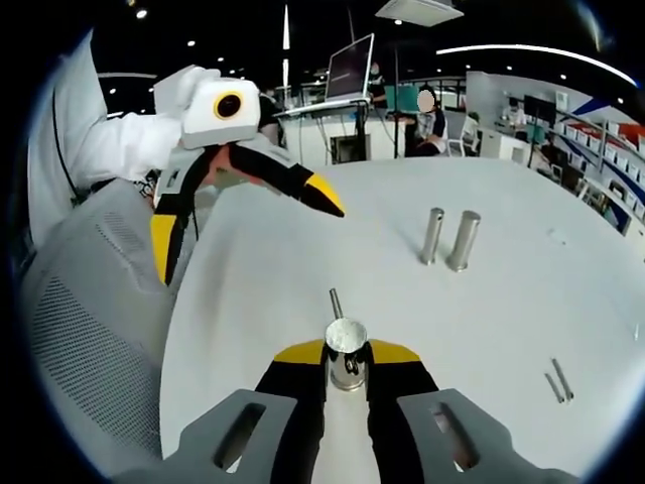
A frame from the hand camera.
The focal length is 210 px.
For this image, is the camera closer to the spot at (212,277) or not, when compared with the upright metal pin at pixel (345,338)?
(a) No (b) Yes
(a) No
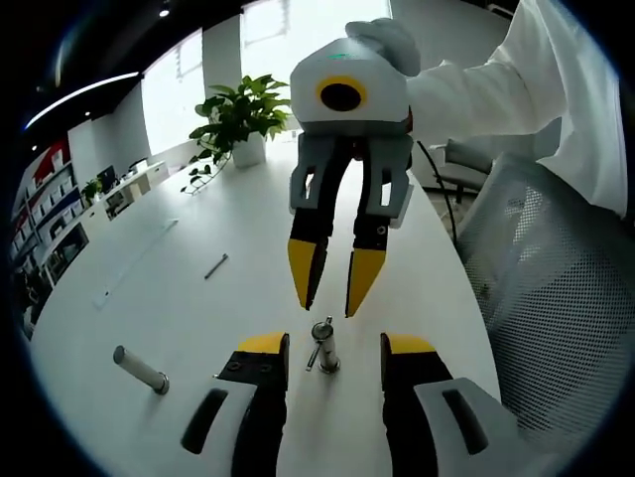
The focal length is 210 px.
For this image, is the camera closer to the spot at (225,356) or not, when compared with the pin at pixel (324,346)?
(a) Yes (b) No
(b) No
